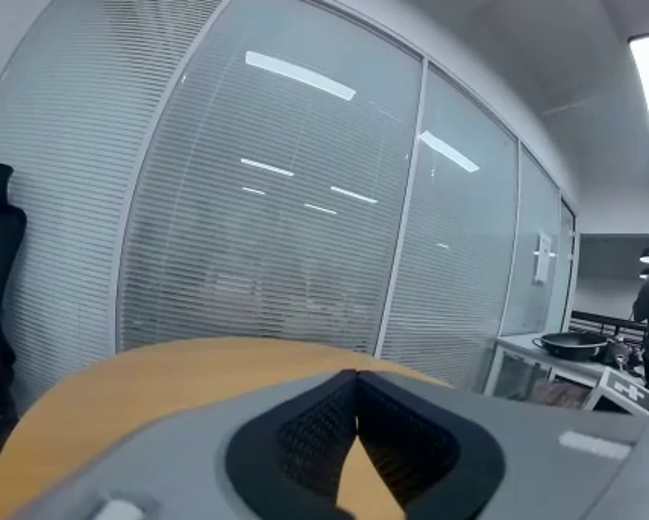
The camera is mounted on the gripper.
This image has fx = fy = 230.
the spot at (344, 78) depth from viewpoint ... 0.909 m
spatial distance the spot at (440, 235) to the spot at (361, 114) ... 0.736 m
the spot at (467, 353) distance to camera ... 1.275 m
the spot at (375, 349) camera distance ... 1.028 m
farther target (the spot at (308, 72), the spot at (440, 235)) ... The spot at (440, 235)
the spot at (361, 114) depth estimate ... 0.946 m
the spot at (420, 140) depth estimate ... 1.052 m
